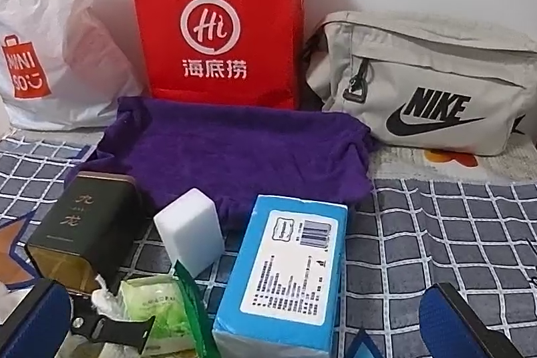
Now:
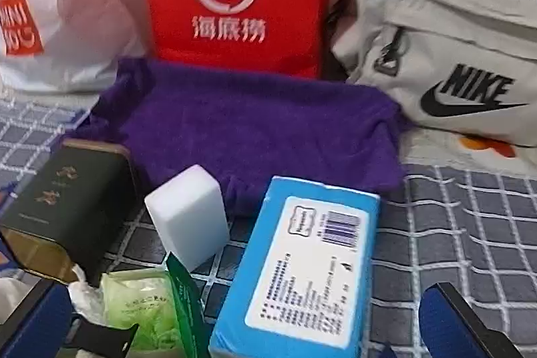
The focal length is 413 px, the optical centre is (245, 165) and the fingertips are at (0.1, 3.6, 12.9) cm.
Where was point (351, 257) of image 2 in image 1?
[324, 255]
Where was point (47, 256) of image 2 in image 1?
[69, 272]
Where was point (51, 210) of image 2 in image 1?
[74, 231]
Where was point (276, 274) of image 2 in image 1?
[263, 272]
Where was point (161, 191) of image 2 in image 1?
[165, 211]
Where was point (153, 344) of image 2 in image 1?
[167, 333]
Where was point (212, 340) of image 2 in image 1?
[215, 327]
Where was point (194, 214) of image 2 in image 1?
[194, 228]
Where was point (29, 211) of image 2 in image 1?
[55, 232]
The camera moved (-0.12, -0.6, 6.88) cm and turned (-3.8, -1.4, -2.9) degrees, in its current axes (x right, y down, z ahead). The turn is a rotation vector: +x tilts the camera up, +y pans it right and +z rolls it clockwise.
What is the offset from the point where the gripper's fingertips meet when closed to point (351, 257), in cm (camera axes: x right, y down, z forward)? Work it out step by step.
Match in image 1: (324, 255)
Lens distortion: small
Corrected for the turn = (324, 255) rotated by (3.8, 1.4, 2.9) degrees = (330, 231)
Disparity in y = 231 − 257 = -26 px
Pixels from centre = 231 − 165 = 66 px
Depth = (focal length × move down − pixels from centre × move ahead) ÷ disparity = (413 × (-0.6) − 66 × 6.88) ÷ (-26) = (-247.8 − 454.08) ÷ (-26) = -701.88 ÷ (-26) = 27.0 cm
Right of the camera ≈ 7.3 cm
Down from the camera ≈ 6.3 cm
Offset = (right, down, depth) − fingertips = (7.3, 6.3, 27.0) − (0.1, 3.6, 12.9) = (7.2, 2.7, 14.1) cm
Between the fingers? no
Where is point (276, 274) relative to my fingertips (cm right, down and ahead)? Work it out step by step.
Match in image 1: (263, 272)
Lens distortion: small
Corrected for the turn = (263, 272) rotated by (3.8, 1.4, 2.9) degrees = (268, 244)
Disparity in y = 244 − 274 = -30 px
Pixels from centre = 244 − 165 = 79 px
Depth = (focal length × move down − pixels from centre × move ahead) ÷ disparity = (413 × (-0.6) − 79 × 6.88) ÷ (-30) = (-247.8 − 543.52) ÷ (-30) = -791.32 ÷ (-30) = 26.4 cm
Right of the camera ≈ 2.0 cm
Down from the camera ≈ 7.2 cm
Offset = (right, down, depth) − fingertips = (2.0, 7.2, 26.4) − (0.1, 3.6, 12.9) = (1.9, 3.6, 13.5) cm
Between the fingers? no
